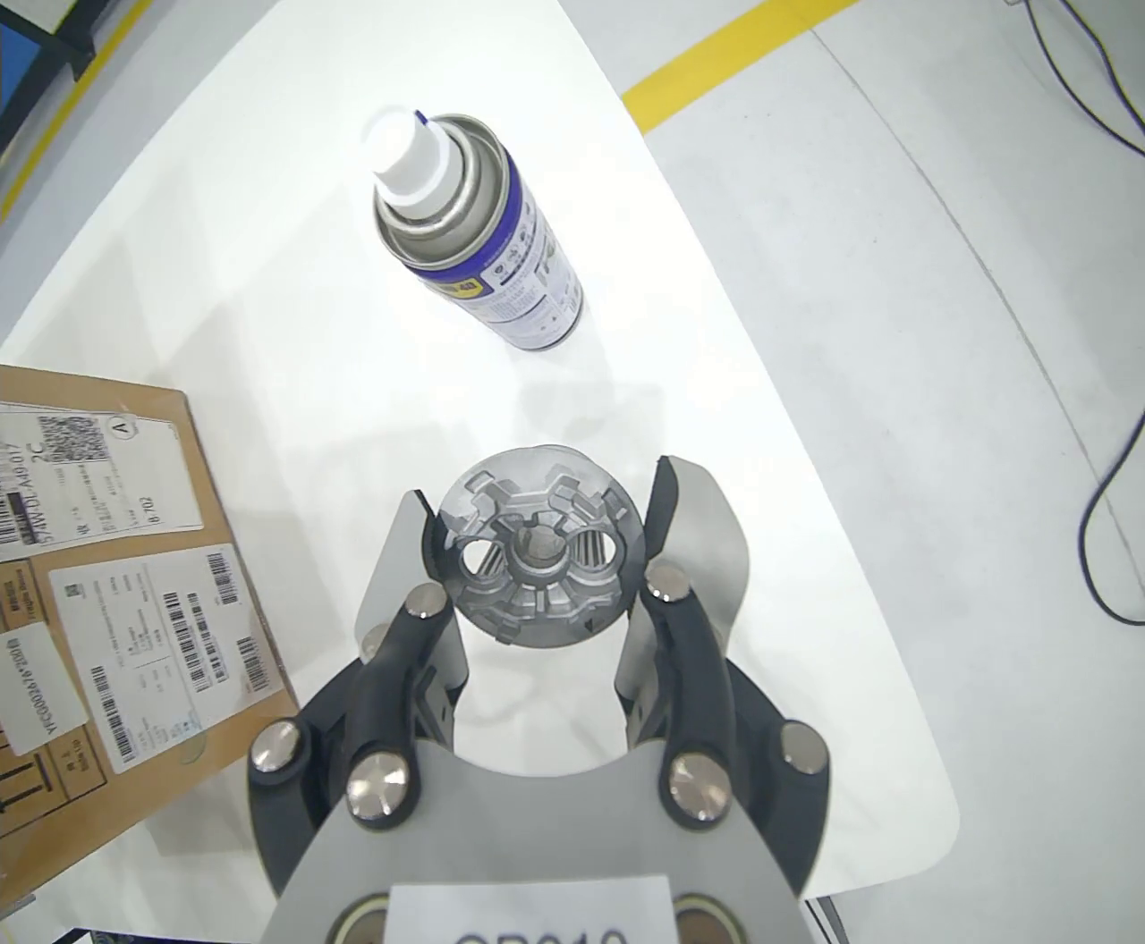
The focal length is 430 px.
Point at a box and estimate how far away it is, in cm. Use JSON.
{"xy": [140, 673], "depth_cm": 20.3}
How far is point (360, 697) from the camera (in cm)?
6.5
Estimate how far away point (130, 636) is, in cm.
20.5
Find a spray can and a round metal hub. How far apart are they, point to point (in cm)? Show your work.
Spray can: at (459, 217), depth ≈ 11.2 cm
Round metal hub: at (574, 522), depth ≈ 9.6 cm
Gap in the image plane ≈ 8.5 cm
Depth gap = 11.2 - 9.6 = 1.6 cm
Straight-line distance = √(gap in the image plane² + depth gap²) = √(8.5² + 1.6²) = 8.6 cm
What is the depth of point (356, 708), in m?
0.06
